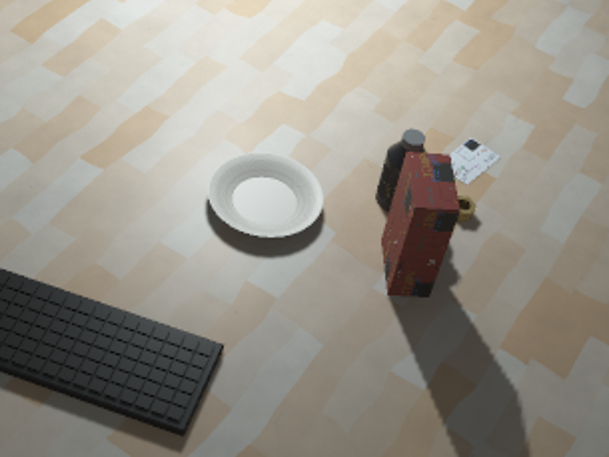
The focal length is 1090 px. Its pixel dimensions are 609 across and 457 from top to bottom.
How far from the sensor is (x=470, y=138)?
5.313ft

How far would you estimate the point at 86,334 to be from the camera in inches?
50.22

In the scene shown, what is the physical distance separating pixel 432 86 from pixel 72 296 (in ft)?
2.226

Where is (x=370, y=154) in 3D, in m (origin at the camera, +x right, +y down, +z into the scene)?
(0.095, -0.106, 1.569)

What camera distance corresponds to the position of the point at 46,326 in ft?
4.184

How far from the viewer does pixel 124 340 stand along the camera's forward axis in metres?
1.277

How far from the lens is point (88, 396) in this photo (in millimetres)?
1224

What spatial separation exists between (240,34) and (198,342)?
60.9 cm

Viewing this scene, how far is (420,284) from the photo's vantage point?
1.385 m

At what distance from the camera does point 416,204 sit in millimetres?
1280

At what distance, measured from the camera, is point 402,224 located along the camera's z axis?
4.387 ft

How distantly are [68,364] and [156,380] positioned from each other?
0.337ft

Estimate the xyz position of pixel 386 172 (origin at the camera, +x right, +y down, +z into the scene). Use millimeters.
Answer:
(109, -75, 1460)
